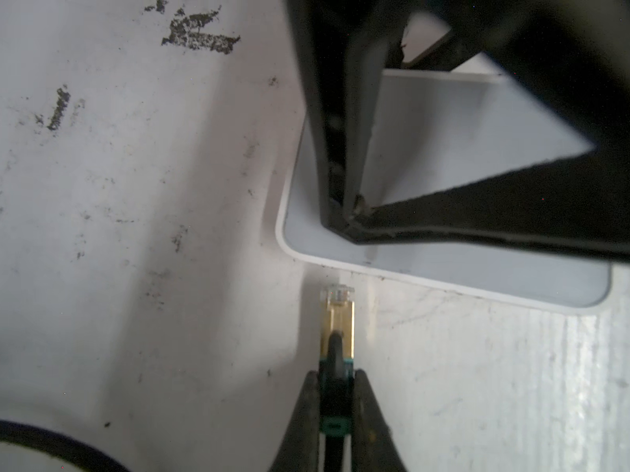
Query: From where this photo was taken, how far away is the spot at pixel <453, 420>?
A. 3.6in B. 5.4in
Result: A
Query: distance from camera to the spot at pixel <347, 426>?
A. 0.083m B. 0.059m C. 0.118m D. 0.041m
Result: A
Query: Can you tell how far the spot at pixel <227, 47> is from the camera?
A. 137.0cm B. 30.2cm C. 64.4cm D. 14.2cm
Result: D
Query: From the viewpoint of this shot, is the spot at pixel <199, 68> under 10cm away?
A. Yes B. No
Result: B
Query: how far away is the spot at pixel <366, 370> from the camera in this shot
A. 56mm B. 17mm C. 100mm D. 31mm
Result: C
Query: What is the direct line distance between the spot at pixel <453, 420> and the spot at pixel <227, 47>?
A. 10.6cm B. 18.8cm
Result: B
